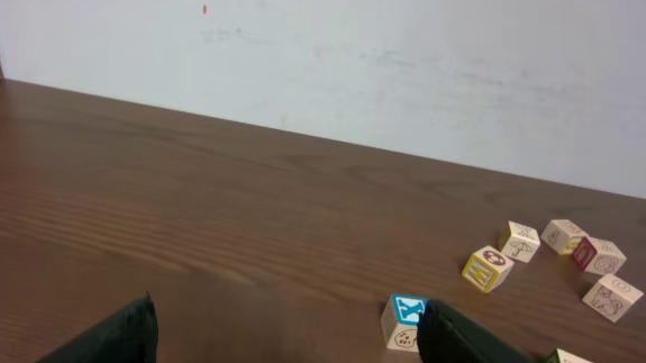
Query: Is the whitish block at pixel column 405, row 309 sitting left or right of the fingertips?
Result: Right
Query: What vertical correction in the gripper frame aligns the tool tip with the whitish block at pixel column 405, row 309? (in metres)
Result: Down by 0.136 metres
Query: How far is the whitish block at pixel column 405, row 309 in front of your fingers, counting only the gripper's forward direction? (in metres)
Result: 0.141 metres
